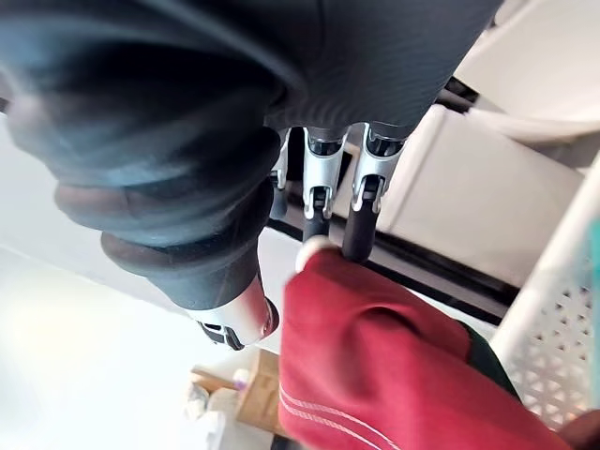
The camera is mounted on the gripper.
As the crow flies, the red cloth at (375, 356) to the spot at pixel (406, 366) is 0.010 m.
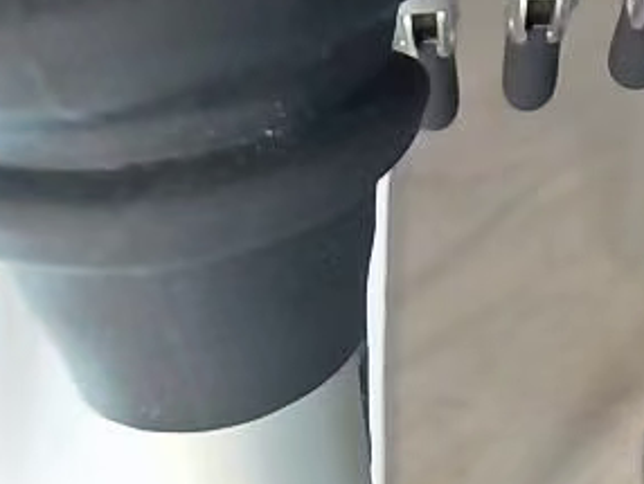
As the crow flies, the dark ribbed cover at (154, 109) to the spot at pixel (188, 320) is 0.020 m.
